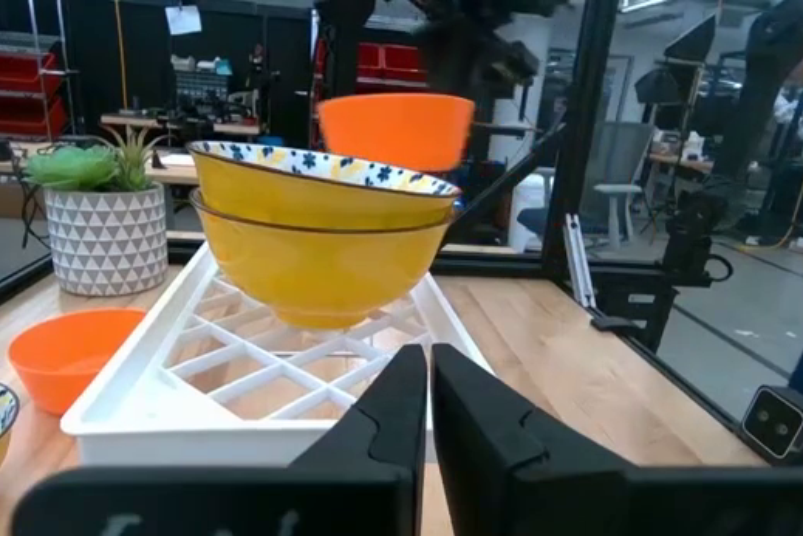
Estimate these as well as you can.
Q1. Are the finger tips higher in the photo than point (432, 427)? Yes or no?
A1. yes

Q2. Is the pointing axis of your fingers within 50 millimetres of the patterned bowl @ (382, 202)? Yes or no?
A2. yes

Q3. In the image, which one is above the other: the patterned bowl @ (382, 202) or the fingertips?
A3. the patterned bowl @ (382, 202)

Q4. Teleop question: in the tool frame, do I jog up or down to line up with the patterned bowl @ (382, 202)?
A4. up

